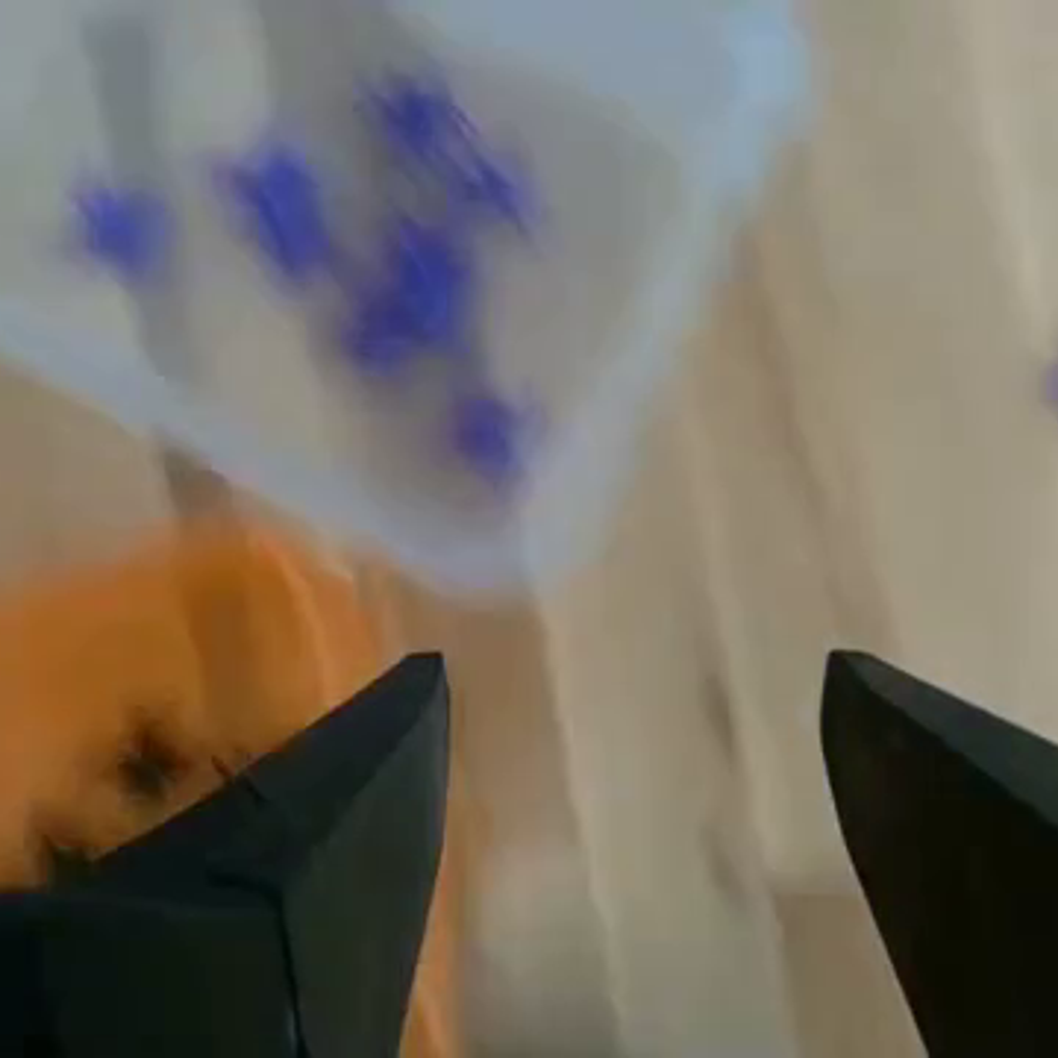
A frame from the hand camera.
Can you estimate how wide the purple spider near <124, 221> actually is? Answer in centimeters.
roughly 2 cm
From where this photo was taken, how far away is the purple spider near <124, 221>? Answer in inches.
roughly 9 in
